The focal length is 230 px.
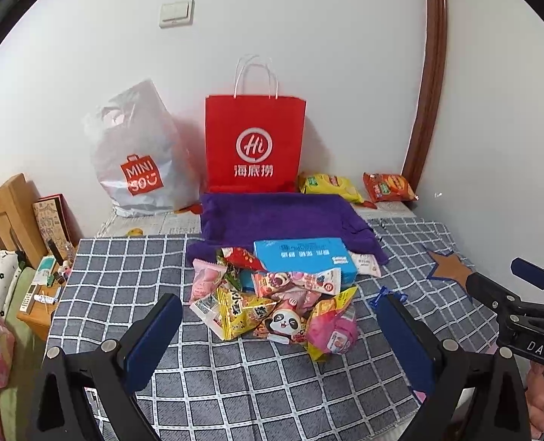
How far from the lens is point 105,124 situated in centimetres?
36.4

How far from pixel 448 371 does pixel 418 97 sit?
2.888 ft

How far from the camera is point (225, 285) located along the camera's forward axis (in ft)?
1.093

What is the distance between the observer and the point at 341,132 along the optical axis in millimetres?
664

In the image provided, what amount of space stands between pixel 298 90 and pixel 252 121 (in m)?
0.195

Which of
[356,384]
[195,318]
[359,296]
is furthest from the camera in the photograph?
[359,296]

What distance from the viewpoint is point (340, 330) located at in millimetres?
232

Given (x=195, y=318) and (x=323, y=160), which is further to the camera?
(x=323, y=160)

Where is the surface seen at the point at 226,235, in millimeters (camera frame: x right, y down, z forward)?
(-94, 31, 473)

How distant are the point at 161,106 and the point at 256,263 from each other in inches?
15.38

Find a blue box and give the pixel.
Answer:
(303, 259)

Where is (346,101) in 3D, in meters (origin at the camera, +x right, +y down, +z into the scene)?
(0.221, -0.362, 0.609)

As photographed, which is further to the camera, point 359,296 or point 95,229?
point 95,229

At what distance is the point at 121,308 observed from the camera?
300 millimetres

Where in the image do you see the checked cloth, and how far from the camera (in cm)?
[132,269], 37.4 cm

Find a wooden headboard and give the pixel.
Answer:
(3,212)

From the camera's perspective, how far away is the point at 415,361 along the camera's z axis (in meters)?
0.061

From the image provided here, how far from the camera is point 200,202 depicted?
0.592 meters

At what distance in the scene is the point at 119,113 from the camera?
0.355 metres

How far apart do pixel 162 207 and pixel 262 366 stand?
0.441m
